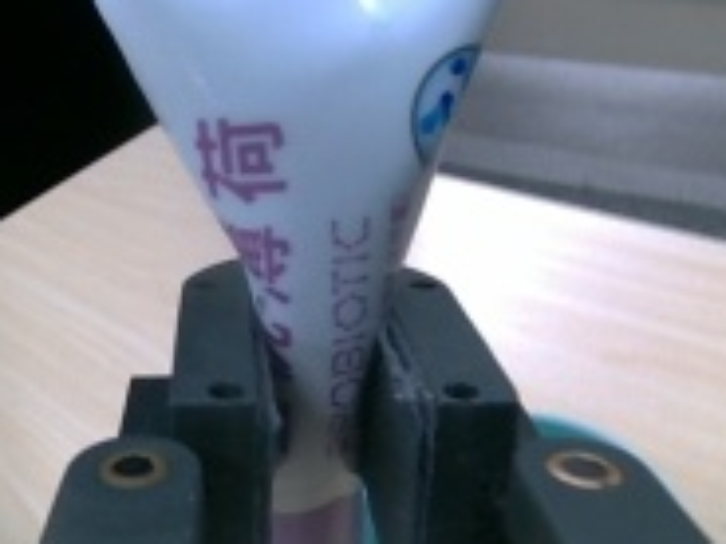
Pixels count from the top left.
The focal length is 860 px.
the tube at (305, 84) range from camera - 69 mm.
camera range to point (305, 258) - 80 mm.
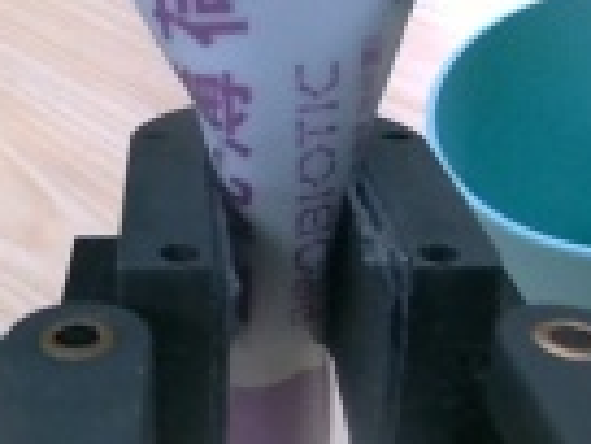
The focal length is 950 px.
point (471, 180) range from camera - 244 mm.
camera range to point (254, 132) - 82 mm.
